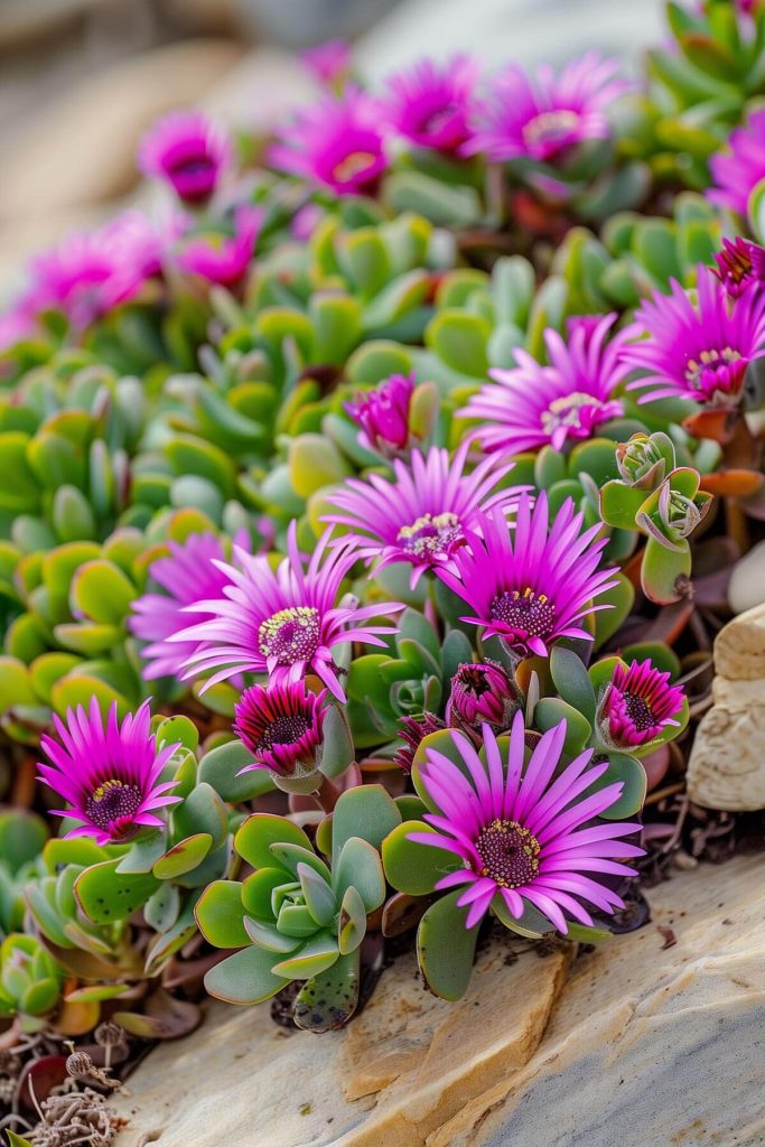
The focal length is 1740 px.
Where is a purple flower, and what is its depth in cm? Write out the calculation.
Location: (283, 618)
Opposite edges: (169, 639), (400, 605)
Size in the image = sqrt((400 - 169)**2 + (639 - 605)**2) = 233 px
Real size ~ 4.5 cm
Depth = focal length * real size / size in the image = 1740 * 4.5 / 233 = 33.6 cm
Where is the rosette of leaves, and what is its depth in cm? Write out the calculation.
Location: (299, 908)
Opposite edges: (253, 1003), (371, 784)
Size in the image = sqrt((371 - 253)**2 + (1003 - 784)**2) = 249 px
Real size ~ 4.6 cm
Depth = focal length * real size / size in the image = 1740 * 4.6 / 249 = 32.1 cm
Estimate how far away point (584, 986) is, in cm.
33.2
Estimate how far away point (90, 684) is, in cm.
38.0
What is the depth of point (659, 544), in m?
0.335
